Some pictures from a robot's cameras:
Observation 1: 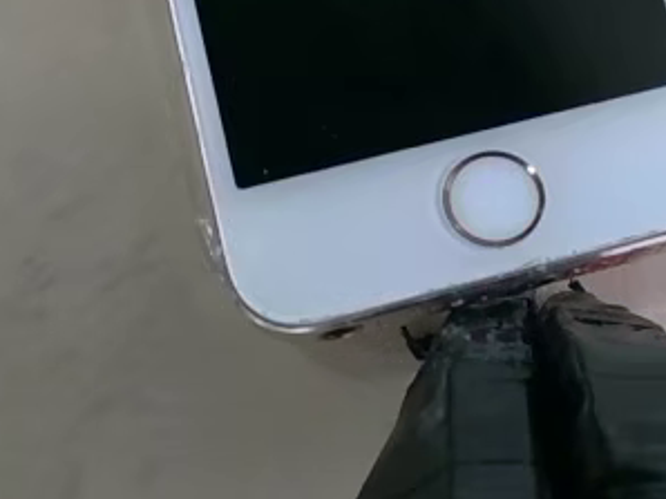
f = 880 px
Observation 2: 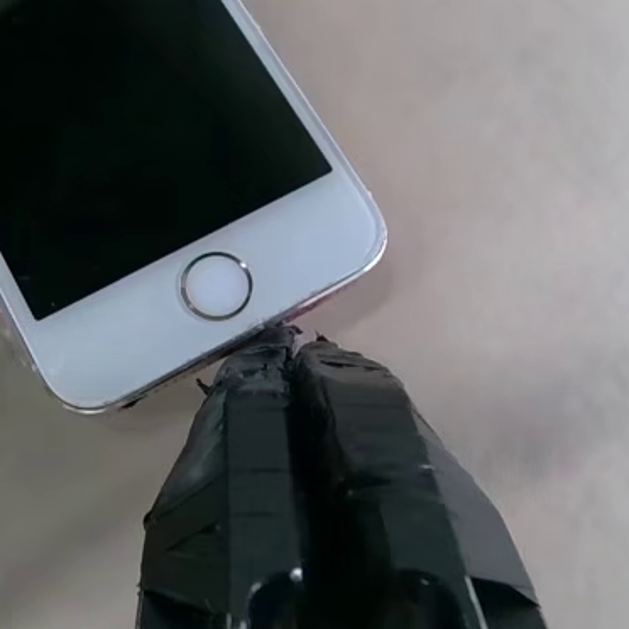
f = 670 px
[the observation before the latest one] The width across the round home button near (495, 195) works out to 1 cm.
